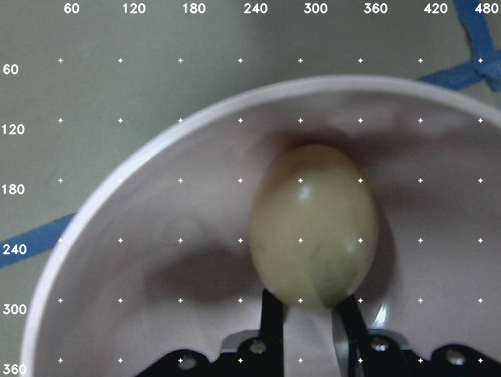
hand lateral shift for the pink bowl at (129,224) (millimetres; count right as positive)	-69
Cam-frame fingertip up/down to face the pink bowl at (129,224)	up
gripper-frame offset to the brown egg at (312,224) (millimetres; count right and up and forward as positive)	+1, +41, -16
